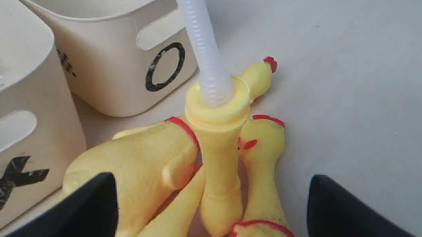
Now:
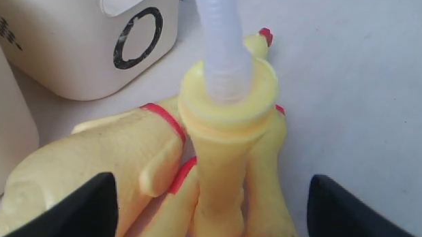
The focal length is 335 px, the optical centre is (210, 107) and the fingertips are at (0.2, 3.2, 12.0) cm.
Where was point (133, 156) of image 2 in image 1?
[158, 156]
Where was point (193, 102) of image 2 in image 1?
[194, 106]
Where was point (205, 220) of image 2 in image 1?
[209, 201]
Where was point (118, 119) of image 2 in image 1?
[148, 129]
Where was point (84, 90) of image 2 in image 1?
[122, 108]
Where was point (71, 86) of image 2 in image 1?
[112, 105]
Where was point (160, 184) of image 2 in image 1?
[178, 179]
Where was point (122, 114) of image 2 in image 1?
[151, 125]
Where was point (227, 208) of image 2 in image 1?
[225, 191]
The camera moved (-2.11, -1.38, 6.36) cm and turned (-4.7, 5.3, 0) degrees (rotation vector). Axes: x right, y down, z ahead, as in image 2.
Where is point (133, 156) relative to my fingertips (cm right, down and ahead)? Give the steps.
Same point in image 1: (158, 156)
Lens distortion: small
With the camera's turn undone = (158, 156) rotated by (4.7, -5.3, 0) degrees = (126, 129)
Disparity in y = 129 - 156 = -27 px
Pixels from centre = 129 - 107 = 22 px
Depth = (focal length * move down - pixels from centre * move ahead) / disparity = (335 * (-1.38) - 22 * 6.36) / (-27) = (-462.3 - 139.92) / (-27) = -602.22 / (-27) = 22.3 cm
Right of the camera = (x - centre x) * depth / focal length = (133 - 210) * 22.3 / 335 = -5.1 cm
Down from the camera = (y - centre y) * depth / focal length = (156 - 107) * 22.3 / 335 = 3.3 cm
From the fingertips = (right, down, depth) - fingertips = (-5.1, 3.3, 22.3) - (0.2, 3.2, 12.0) = (-5.3, 0.1, 10.3) cm
Between the fingers? no
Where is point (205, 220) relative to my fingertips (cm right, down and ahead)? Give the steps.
Same point in image 1: (209, 201)
Lens distortion: small
With the camera's turn undone = (209, 201) rotated by (4.7, -5.3, 0) degrees = (178, 172)
Disparity in y = 172 - 220 = -48 px
Pixels from centre = 172 - 107 = 65 px
Depth = (focal length * move down - pixels from centre * move ahead) / disparity = (335 * (-1.38) - 65 * 6.36) / (-48) = (-462.3 - 413.4) / (-48) = -875.7 / (-48) = 18.2 cm
Right of the camera = (x - centre x) * depth / focal length = (205 - 210) * 18.2 / 335 = -0.3 cm
Down from the camera = (y - centre y) * depth / focal length = (220 - 107) * 18.2 / 335 = 6.1 cm
From the fingertips = (right, down, depth) - fingertips = (-0.3, 6.1, 18.2) - (0.2, 3.2, 12.0) = (-0.5, 2.9, 6.2) cm
Between the fingers? no
